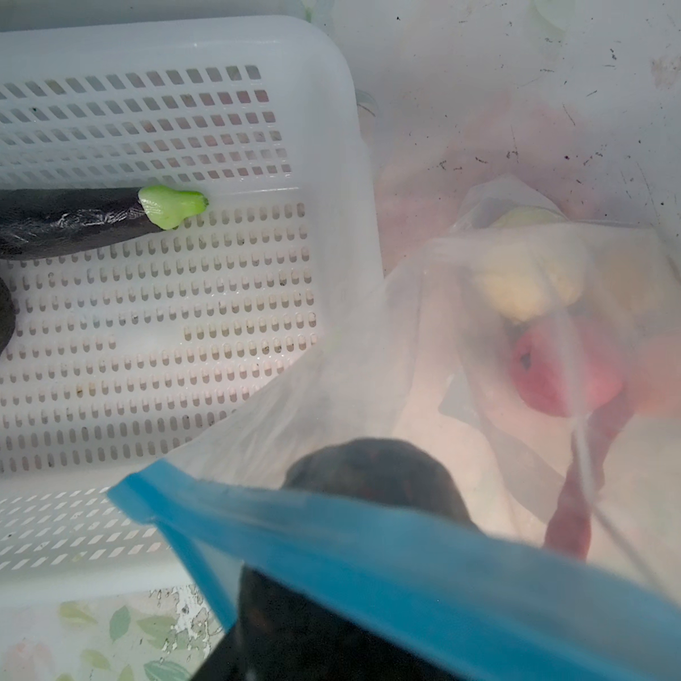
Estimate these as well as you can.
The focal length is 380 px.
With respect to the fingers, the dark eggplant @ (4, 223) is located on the left.
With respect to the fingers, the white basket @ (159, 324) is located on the left.
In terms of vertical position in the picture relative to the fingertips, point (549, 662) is further down.
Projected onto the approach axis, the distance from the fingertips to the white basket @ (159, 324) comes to 8.7in.
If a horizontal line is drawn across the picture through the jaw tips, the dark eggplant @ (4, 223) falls above it.
